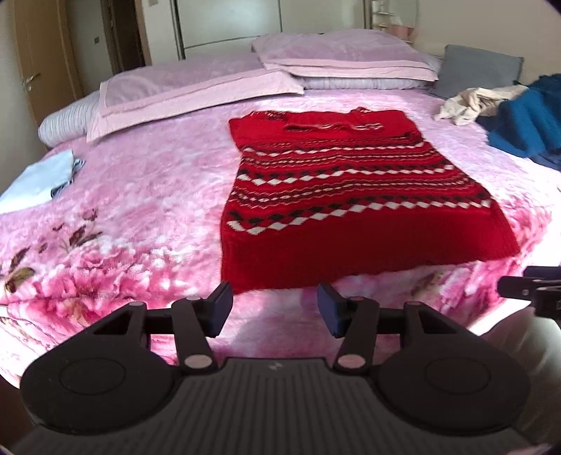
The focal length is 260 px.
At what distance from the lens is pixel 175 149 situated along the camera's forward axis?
1.710ft

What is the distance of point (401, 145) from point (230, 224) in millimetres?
341

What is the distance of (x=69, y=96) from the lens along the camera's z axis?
4.694ft

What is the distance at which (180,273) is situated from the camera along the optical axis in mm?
261

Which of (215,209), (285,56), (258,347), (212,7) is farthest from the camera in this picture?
(212,7)

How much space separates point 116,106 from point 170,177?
467 millimetres

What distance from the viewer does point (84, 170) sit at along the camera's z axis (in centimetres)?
52.3

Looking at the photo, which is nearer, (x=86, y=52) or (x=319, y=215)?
(x=319, y=215)

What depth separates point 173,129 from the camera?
0.633 metres

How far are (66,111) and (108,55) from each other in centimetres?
149.2

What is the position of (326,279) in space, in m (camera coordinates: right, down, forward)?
(0.046, 0.048, 0.237)

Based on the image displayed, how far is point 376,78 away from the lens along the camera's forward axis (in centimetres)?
82.0

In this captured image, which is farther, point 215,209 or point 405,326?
point 215,209

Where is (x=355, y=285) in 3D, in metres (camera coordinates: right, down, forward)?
(0.074, 0.056, 0.239)

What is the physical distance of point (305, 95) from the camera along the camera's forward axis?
78.2cm

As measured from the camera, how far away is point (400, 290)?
0.815 feet

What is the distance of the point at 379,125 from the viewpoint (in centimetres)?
48.3

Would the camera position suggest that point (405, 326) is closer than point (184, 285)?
Yes

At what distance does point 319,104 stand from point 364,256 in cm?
59.4

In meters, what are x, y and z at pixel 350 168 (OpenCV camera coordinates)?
(0.108, -0.085, 0.368)

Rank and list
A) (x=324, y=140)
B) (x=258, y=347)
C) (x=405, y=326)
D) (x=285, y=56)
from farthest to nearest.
(x=285, y=56), (x=324, y=140), (x=258, y=347), (x=405, y=326)

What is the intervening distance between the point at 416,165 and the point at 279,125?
279 mm

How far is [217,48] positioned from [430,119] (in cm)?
179.6
